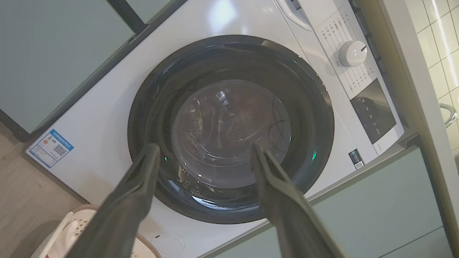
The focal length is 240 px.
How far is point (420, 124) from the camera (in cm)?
58.3
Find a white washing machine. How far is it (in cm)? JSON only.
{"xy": [235, 80], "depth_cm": 53.9}
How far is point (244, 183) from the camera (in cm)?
65.0
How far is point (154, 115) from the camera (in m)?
0.539
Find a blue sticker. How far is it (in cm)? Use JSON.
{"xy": [53, 146], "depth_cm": 60.1}
